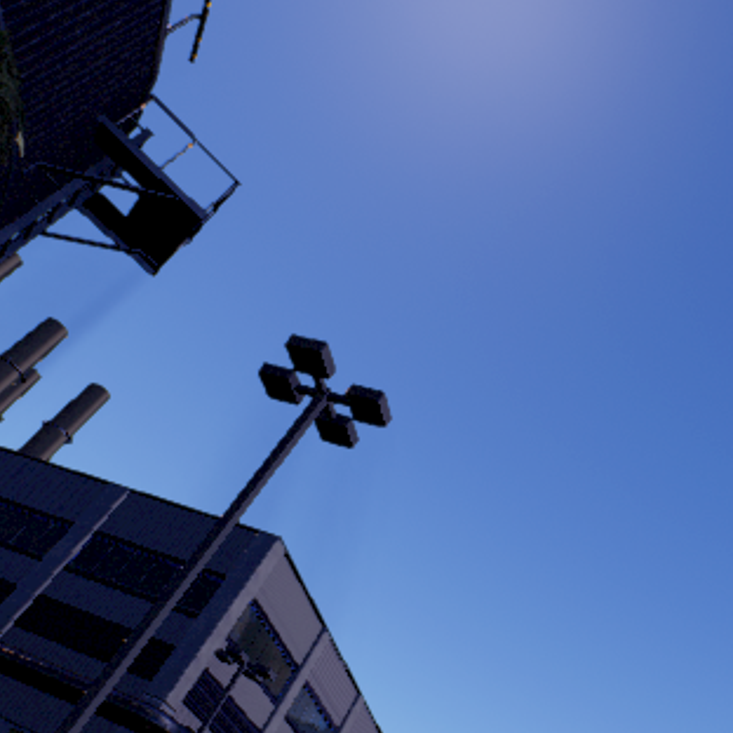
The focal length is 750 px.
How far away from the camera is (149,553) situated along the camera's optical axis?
109ft

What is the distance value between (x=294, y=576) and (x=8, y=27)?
27.5 m

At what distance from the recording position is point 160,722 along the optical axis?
2643cm

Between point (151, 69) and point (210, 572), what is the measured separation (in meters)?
22.7

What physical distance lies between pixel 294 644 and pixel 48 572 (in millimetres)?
10720

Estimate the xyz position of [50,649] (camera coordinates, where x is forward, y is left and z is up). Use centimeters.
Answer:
(3089, 1167, -1118)

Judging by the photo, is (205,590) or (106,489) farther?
(106,489)

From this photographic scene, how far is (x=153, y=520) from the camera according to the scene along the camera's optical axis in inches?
1365

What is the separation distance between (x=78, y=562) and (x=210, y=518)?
5520 mm

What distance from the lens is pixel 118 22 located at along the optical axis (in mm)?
12058

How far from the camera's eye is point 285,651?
114 ft

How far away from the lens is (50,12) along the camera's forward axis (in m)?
10.9

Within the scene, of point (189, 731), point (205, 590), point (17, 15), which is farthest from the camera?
point (205, 590)

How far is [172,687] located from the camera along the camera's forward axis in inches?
1110

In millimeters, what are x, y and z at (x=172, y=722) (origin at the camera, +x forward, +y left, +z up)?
(26746, 6423, -12558)

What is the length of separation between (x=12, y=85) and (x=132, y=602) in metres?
25.5

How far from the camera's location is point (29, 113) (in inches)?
459

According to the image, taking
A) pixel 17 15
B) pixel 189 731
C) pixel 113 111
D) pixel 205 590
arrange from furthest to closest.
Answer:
pixel 205 590
pixel 189 731
pixel 113 111
pixel 17 15

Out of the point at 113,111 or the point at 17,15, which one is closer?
the point at 17,15

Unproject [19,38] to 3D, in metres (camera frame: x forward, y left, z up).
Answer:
(10.65, 3.96, 3.82)

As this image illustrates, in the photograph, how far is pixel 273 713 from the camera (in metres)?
34.7

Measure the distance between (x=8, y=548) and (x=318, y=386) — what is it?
27075 mm
